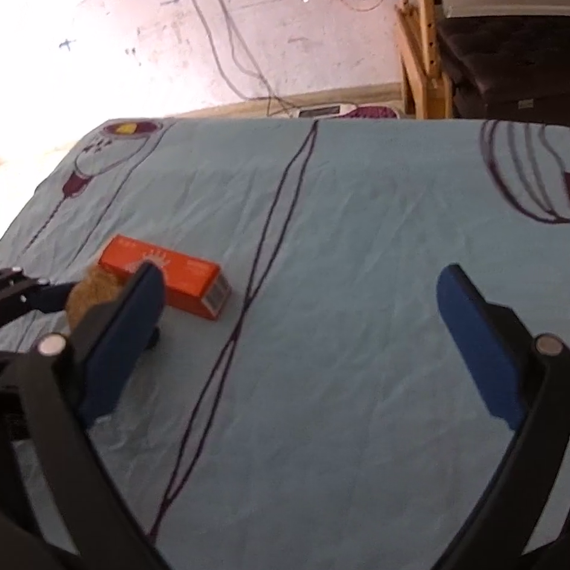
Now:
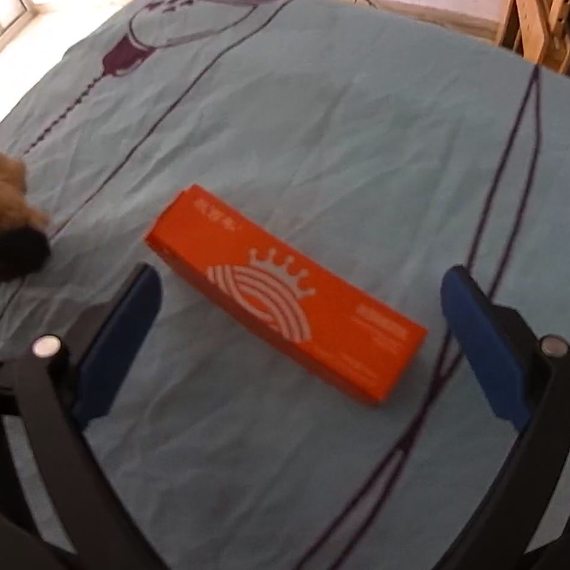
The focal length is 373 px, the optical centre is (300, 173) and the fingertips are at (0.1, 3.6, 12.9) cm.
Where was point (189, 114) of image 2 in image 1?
[116, 209]
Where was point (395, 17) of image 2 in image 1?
[241, 118]
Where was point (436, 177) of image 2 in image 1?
[241, 205]
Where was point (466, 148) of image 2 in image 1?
[259, 186]
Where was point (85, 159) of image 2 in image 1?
[62, 246]
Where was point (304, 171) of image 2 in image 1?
[175, 222]
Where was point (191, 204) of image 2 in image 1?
[116, 242]
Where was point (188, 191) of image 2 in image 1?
[114, 238]
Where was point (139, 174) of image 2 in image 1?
[93, 246]
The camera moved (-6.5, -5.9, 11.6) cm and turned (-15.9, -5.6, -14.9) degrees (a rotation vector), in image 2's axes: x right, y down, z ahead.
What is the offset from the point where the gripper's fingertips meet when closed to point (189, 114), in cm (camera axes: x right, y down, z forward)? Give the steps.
Same point in image 1: (116, 209)
Lens distortion: noticeable, but triangulation still works here
With the camera's turn undone = (116, 209) rotated by (15.9, 5.6, 14.9) degrees = (165, 63)
Shift in y = 63 - 114 = -51 px
Pixels from centre = 63 - 173 = -110 px
Depth = (focal length * move down - pixels from centre * move ahead) / shift = (373 * (-5.9) - (-110) * 11.6) / (-51) = (-2200.7 - (-1276)) / (-51) = -924.7 / (-51) = 18.1 cm
Right of the camera: about -5.6 cm
Down from the camera: about -3.0 cm
From the fingertips = (right, down, depth) - fingertips = (-5.6, -3.0, 18.1) - (0.1, 3.6, 12.9) = (-5.7, -6.6, 5.2) cm
Is that point where the fingertips would close? no
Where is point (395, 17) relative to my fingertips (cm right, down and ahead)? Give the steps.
Same point in image 1: (241, 118)
Lens distortion: too large to triangulate
Depth: about 20.3 cm
Right of the camera: about 5.7 cm
Down from the camera: about -9.3 cm
From the fingertips = (right, down, depth) - fingertips = (5.7, -9.3, 20.3) - (0.1, 3.6, 12.9) = (5.6, -12.9, 7.4) cm
Is that point where the fingertips would close? no
